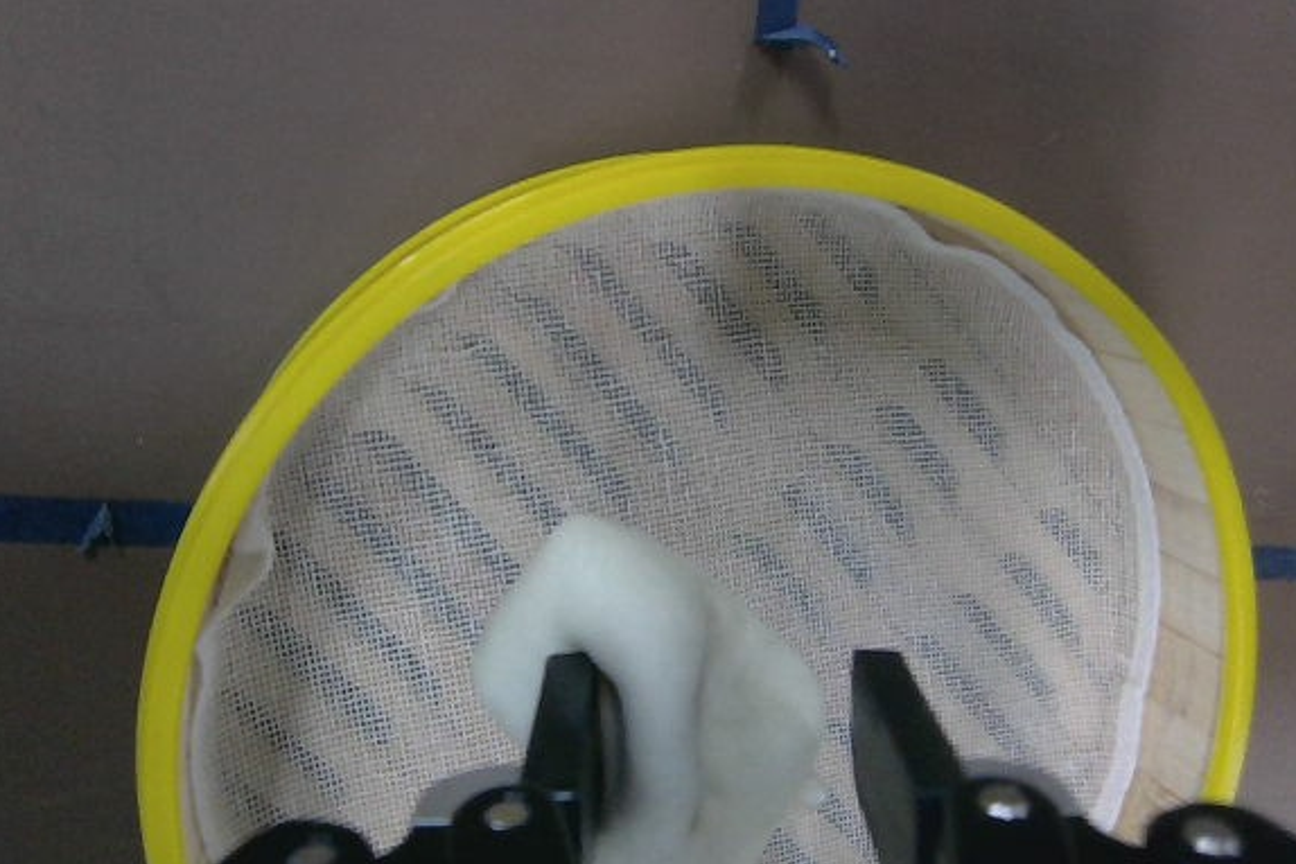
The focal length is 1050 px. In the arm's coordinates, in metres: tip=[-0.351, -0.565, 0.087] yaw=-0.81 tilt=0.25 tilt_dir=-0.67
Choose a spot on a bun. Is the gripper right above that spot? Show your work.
Bun: at (694, 666)
Going straight down, the gripper lands at: (711, 702)
Offset right in the picture: about -0.004 m
Offset up in the picture: about 0.008 m
Picture right, in the arm's axes = (cos(yaw), sin(yaw)) = (cos(-0.81), sin(-0.81)) = (0.689, -0.724)
Picture up, in the arm's axes = (-sin(yaw), cos(yaw)) = (0.724, 0.689)
Move = offset right * picture right + offset up * picture up = -0.004 * (0.689, -0.724) + 0.008 * (0.724, 0.689) = (0.003, 0.008) m
Goal = tip + move = (-0.351, -0.565) + (0.003, 0.008) = (-0.348, -0.557) m
Length of the move = sqrt(0.003^2 + 0.008^2) = 0.009 m
Lined up (within 0.02 m)? 0.009 < 0.02, so yes
